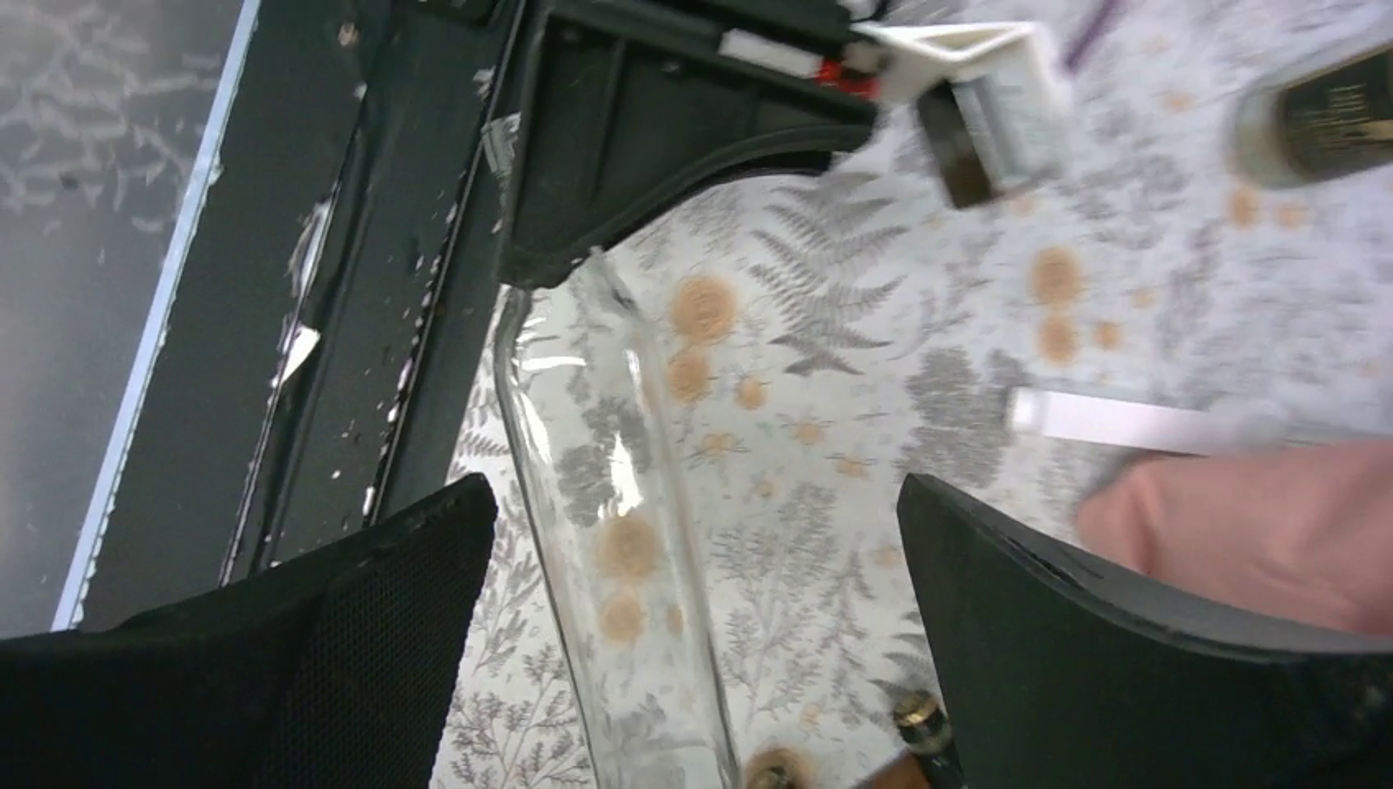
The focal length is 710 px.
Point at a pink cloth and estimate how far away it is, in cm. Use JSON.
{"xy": [1260, 530], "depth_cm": 36.2}
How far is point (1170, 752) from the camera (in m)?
0.07
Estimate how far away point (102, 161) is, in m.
0.36
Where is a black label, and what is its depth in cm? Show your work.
Pixel: (1333, 106)
Endpoints: (1329, 68), (1359, 169)
Size in pixels = sqrt((1359 - 1329)**2 + (169 - 68)**2) = 105 px
Actual size ~ 6.5 cm
Distance = focal length * actual size / size in pixels = 710 * 6.5 / 105 = 44.0 cm
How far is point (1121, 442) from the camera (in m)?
0.46
